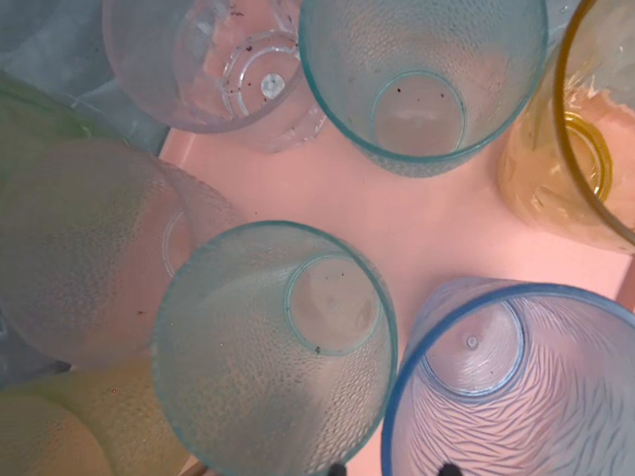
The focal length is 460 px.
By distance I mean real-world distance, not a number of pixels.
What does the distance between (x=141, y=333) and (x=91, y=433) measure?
0.038m

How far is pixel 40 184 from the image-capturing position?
186 mm

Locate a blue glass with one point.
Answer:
[546,453]

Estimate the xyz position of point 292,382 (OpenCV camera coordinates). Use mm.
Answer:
(-7, 43, 151)

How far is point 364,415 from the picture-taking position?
14.5cm

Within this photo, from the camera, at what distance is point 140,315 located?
0.587 feet

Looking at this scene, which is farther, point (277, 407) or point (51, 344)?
point (51, 344)

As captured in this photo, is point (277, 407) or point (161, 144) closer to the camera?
point (277, 407)

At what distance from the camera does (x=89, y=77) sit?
0.982ft

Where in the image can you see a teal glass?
(275, 354)

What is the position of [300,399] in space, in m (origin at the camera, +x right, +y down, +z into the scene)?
(-0.004, 0.048, 0.150)

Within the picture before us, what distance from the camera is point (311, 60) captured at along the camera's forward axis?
14.8 centimetres

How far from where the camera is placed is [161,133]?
29.0cm

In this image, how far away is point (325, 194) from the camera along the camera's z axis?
0.264 metres

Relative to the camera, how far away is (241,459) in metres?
0.151

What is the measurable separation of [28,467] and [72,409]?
0.084ft

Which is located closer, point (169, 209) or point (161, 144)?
point (169, 209)

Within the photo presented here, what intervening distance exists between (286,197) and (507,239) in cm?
12.7

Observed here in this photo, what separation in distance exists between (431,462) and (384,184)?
0.493 feet
